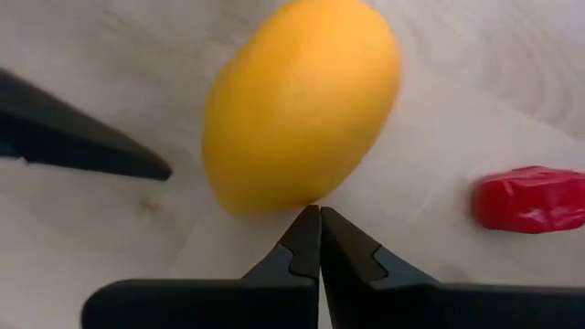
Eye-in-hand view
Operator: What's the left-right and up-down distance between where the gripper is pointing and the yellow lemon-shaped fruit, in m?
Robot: left: 0.008 m / up: 0.045 m
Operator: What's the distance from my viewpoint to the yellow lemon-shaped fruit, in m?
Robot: 0.078 m
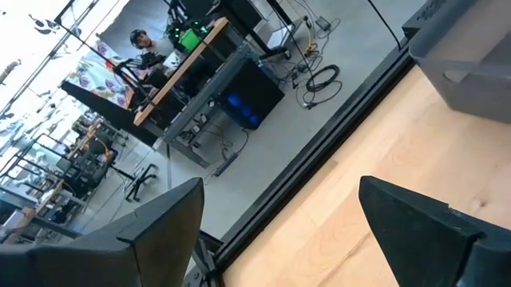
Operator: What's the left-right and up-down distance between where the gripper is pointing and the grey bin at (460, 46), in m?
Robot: right: 0.201 m / up: 0.062 m
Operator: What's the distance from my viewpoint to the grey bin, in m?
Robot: 0.267 m
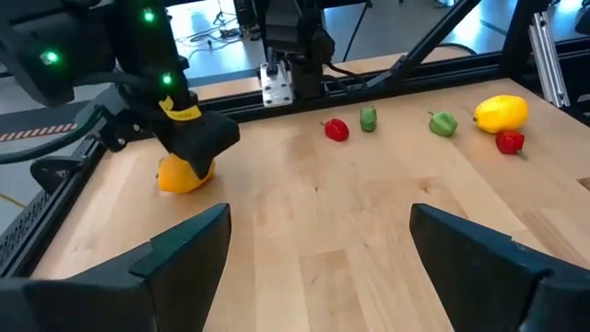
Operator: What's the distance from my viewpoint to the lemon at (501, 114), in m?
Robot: 0.390 m
